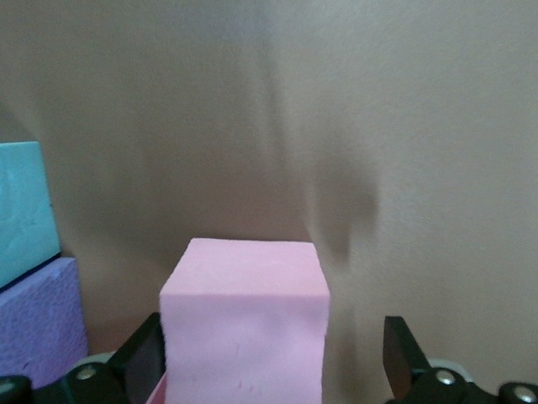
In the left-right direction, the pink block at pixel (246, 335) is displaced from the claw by 10 mm left.
